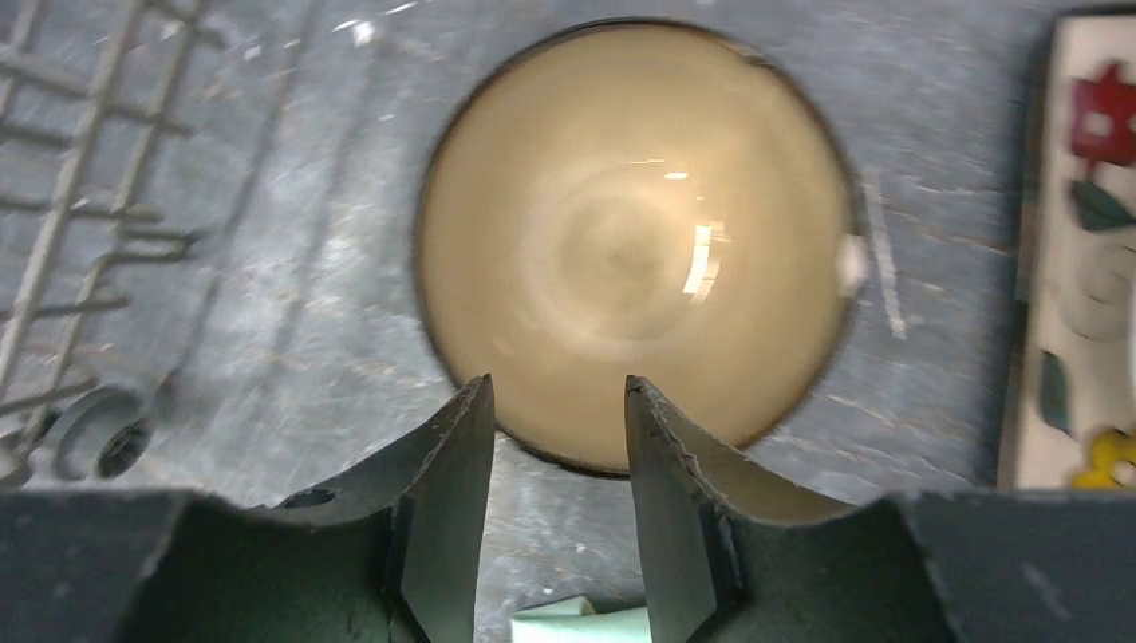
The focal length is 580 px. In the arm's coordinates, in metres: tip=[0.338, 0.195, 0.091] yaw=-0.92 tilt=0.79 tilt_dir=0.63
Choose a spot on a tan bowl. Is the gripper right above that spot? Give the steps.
Tan bowl: at (636, 210)
Going straight down, the gripper lands at: (557, 353)
Gap right in the picture ≈ 0.029 m
Gap up in the picture ≈ 0.052 m
Picture right, in the arm's axes = (cos(yaw), sin(yaw)) = (cos(-0.92), sin(-0.92)) = (0.606, -0.796)
Picture up, in the arm's axes = (-sin(yaw), cos(yaw)) = (0.796, 0.606)
Move = gap right × picture right + gap up × picture up = 0.029 × (0.606, -0.796) + 0.052 × (0.796, 0.606) = (0.059, 0.008) m
New position = tip + move = (0.338, 0.195) + (0.059, 0.008) = (0.397, 0.203) m
Distance to move = √(0.059² + 0.008²) = 0.060 m
Lined up (within 0.02 m)? 0.060 ≥ 0.02, so no
